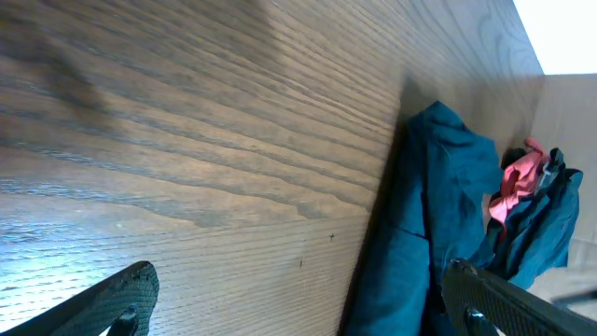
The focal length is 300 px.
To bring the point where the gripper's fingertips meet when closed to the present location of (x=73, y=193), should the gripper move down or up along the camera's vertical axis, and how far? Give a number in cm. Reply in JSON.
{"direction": "up", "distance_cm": 2.3}

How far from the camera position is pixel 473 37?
0.410 metres

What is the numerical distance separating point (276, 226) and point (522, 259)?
635 millimetres

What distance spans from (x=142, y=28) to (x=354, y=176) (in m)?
0.193

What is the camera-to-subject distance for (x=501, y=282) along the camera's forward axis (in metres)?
0.078

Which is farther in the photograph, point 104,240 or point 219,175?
point 219,175

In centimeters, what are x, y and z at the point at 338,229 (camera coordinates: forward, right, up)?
(26.7, 3.3, -5.3)

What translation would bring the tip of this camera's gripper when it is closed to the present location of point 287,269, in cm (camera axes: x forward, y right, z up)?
(13.4, -0.9, -4.3)

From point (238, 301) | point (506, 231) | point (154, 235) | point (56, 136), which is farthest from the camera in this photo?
point (506, 231)

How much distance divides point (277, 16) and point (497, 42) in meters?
0.465

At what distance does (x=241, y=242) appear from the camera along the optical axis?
0.635 feet

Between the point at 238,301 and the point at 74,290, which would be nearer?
the point at 74,290

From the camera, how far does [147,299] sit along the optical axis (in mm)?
90

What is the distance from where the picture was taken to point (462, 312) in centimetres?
8.5

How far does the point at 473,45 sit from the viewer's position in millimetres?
414

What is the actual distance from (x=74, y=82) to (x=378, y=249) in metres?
0.264

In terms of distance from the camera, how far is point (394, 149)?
310 mm

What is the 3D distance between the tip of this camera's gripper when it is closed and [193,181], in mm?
93

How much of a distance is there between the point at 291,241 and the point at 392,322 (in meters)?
0.134

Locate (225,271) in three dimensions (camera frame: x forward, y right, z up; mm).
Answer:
(189, -47, -64)

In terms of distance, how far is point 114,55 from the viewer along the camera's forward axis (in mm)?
128

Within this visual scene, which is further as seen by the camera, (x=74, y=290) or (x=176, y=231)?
(x=176, y=231)

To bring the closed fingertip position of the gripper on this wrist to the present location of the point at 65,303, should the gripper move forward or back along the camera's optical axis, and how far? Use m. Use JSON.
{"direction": "back", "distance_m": 0.031}

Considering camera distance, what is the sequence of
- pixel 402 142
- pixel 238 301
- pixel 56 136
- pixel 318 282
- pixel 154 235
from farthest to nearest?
pixel 402 142 → pixel 318 282 → pixel 238 301 → pixel 154 235 → pixel 56 136

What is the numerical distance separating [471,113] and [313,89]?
13.69 inches

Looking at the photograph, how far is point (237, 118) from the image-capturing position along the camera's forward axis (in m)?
0.176

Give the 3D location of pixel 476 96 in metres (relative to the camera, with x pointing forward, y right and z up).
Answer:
(0.461, 0.268, 0.110)
